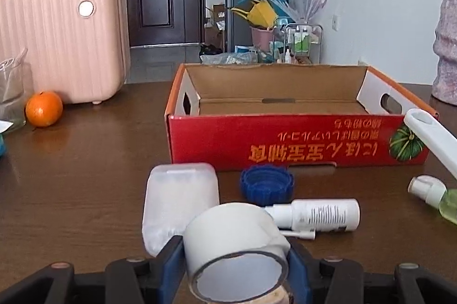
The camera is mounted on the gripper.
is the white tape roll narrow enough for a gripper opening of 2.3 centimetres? Nope
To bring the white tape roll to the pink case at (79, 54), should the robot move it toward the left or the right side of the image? Left
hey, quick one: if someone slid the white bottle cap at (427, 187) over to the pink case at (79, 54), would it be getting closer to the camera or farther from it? Farther
